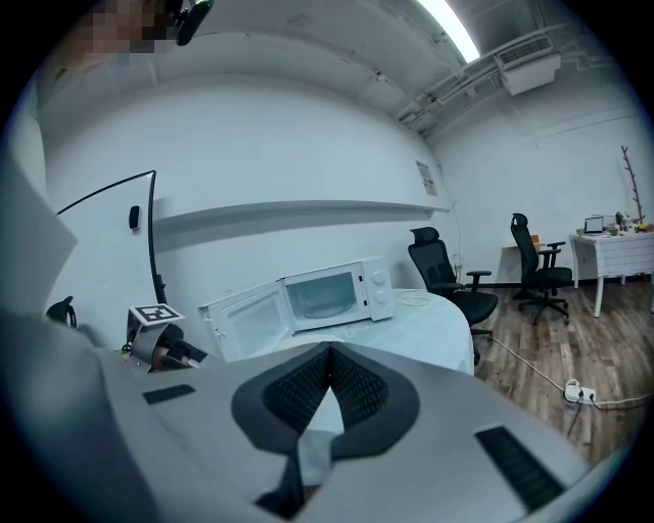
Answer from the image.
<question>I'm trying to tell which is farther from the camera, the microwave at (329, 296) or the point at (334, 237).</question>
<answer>The point at (334, 237).</answer>
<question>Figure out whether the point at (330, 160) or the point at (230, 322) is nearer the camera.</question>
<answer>The point at (230, 322).</answer>
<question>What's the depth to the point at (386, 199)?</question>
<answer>1385 millimetres.</answer>
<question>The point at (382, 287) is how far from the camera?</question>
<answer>567 millimetres.</answer>
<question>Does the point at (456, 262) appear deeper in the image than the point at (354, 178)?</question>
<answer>Yes.</answer>
